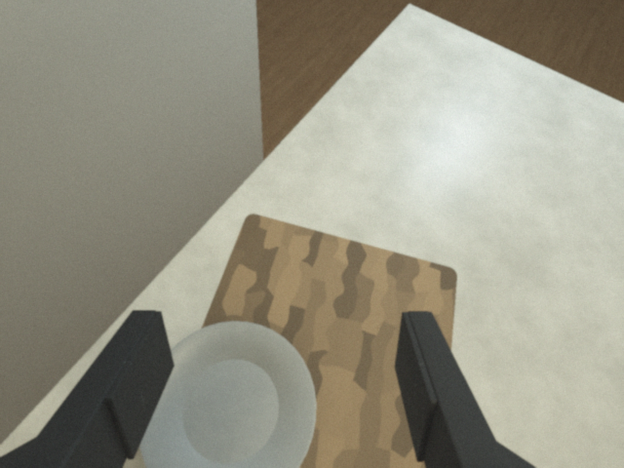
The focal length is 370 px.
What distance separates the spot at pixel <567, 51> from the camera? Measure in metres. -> around 2.08 meters
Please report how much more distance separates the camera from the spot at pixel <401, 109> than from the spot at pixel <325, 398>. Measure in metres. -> around 0.19 meters
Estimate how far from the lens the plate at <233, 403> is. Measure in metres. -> around 0.35 meters
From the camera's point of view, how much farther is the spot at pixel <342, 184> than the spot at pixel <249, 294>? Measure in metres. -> around 0.08 meters
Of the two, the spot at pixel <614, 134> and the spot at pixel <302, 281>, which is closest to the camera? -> the spot at pixel <302, 281>
